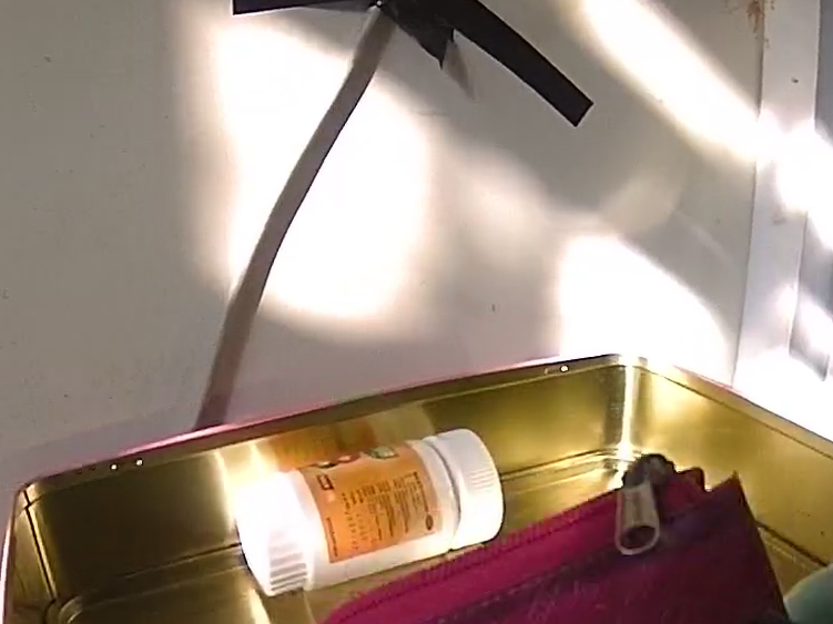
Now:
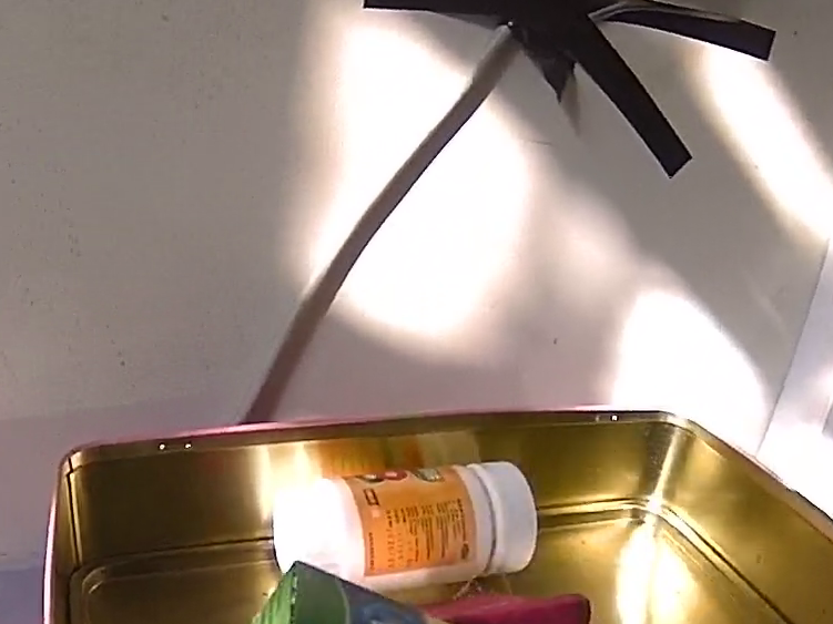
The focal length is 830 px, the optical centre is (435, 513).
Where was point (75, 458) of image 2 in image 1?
[30, 491]
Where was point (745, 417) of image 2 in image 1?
[709, 354]
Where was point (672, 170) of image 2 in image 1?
[575, 118]
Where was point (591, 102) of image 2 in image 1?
[477, 65]
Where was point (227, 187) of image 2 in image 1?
[134, 208]
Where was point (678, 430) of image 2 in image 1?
[631, 370]
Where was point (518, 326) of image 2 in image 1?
[450, 295]
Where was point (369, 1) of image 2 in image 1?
[238, 8]
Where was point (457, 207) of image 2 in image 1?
[364, 189]
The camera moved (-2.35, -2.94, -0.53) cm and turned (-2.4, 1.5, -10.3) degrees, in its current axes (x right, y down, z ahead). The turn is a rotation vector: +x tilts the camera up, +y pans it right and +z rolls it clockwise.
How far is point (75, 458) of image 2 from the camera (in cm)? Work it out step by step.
Same point in image 1: (30, 491)
Lens distortion: too large to triangulate
Estimated depth ≈ 30.4 cm
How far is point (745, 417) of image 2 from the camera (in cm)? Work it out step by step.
Same point in image 1: (709, 354)
Lens distortion: too large to triangulate
Estimated depth ≈ 54.3 cm
